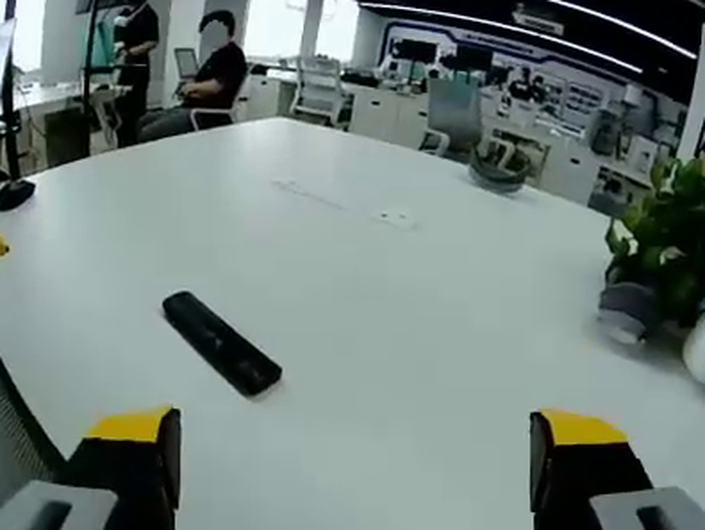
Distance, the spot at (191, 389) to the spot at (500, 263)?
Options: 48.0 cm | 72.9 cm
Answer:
48.0 cm
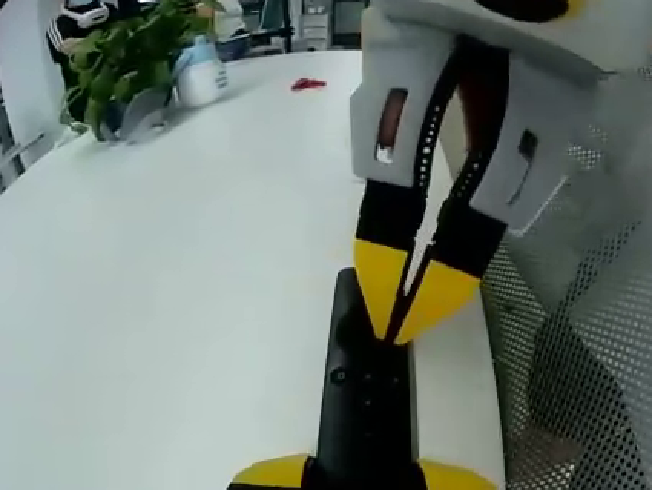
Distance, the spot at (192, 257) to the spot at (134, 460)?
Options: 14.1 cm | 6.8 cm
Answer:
14.1 cm
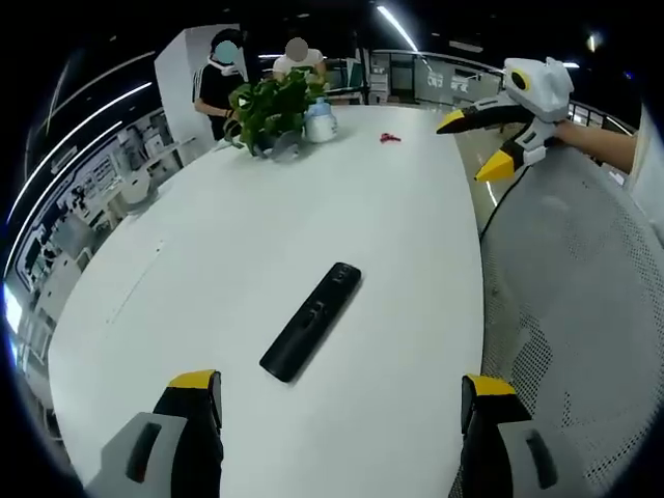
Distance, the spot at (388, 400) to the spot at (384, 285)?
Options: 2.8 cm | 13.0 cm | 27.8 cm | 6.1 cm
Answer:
13.0 cm
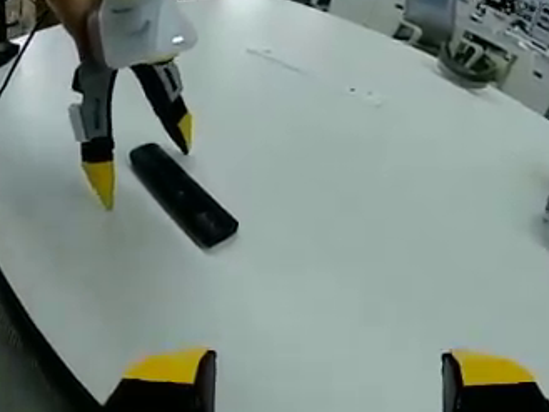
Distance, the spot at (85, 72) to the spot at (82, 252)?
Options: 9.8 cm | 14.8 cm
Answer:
14.8 cm
